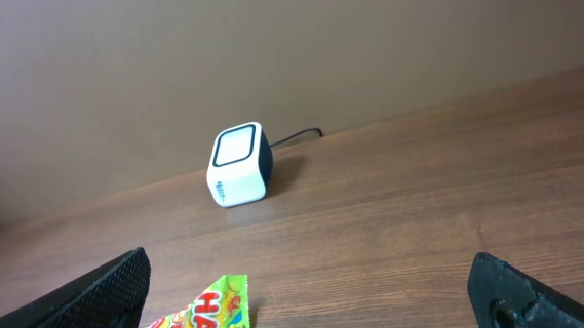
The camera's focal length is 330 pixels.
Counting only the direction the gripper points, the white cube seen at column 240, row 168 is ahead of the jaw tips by 371 mm.
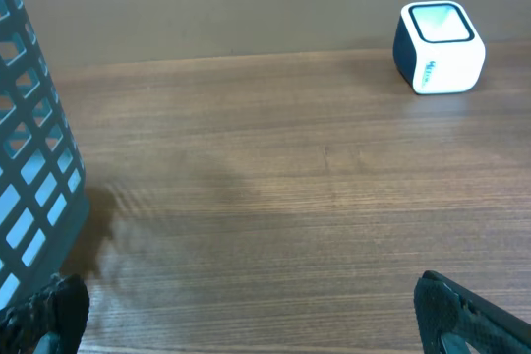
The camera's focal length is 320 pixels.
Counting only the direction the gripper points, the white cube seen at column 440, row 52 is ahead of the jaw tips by 371 mm.
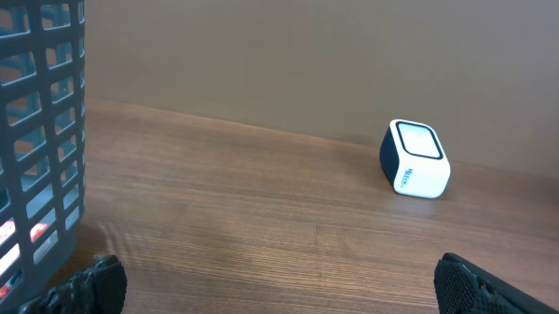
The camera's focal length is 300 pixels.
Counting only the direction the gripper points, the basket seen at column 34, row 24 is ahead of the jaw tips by 111 mm.
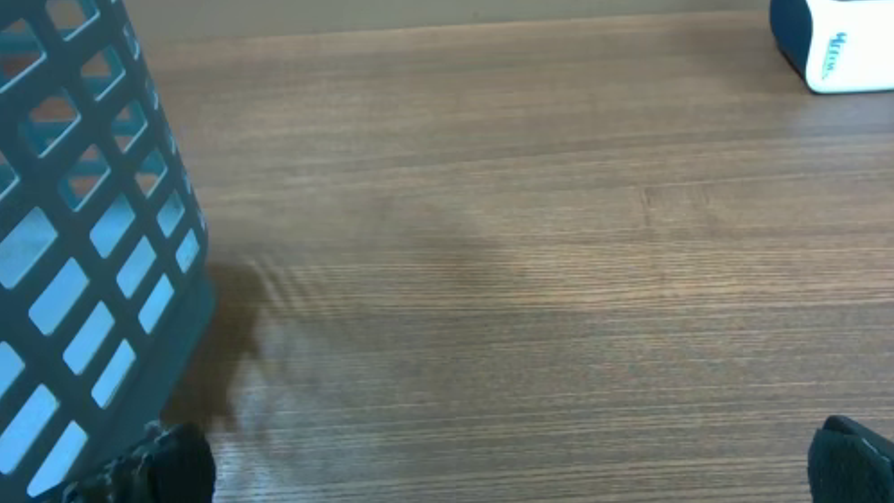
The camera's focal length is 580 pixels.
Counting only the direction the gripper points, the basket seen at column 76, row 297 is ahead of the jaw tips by 105 mm.
